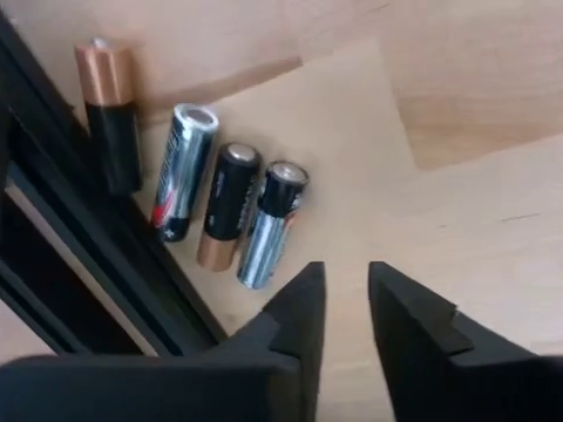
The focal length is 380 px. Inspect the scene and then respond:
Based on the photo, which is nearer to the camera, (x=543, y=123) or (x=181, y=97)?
(x=543, y=123)

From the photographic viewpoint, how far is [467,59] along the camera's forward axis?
3.81 inches

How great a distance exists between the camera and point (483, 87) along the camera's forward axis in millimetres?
99

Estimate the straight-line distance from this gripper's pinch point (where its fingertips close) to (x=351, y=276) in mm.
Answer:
39

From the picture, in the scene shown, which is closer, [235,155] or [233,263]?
[235,155]

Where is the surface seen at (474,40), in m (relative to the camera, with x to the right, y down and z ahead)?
(0.050, -0.044, 0.094)

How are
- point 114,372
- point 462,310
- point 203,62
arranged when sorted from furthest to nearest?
point 462,310 > point 203,62 > point 114,372

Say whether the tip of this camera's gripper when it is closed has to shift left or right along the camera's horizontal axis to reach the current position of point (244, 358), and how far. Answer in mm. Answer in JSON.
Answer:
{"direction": "left", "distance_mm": 26}

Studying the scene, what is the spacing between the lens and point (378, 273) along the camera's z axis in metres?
0.094

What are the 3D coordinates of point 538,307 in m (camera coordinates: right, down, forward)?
(0.096, 0.036, 0.132)

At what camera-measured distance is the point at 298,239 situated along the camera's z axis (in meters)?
0.143

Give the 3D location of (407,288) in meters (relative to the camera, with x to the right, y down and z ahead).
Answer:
(0.029, 0.018, 0.084)

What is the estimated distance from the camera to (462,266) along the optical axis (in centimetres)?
13.1

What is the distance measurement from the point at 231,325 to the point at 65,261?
7.6 cm

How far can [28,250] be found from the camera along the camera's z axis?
15.8 centimetres

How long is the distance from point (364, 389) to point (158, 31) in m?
0.174

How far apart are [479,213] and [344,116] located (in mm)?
55

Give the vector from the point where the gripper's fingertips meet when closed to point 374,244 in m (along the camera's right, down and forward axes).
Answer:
(0.014, -0.008, 0.028)

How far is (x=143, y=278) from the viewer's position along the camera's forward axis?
14.4cm

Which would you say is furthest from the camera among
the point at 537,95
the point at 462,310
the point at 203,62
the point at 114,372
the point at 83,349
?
the point at 83,349

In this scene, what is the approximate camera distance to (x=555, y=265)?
121 mm

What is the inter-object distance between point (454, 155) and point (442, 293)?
0.057 metres

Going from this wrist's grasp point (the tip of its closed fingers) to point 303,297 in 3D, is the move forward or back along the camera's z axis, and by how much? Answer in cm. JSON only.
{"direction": "back", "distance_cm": 2.8}

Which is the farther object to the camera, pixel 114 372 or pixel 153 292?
pixel 153 292

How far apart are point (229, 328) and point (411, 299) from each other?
119 millimetres

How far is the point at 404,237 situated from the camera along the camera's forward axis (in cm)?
13.1

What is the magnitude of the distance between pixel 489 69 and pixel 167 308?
13.7cm
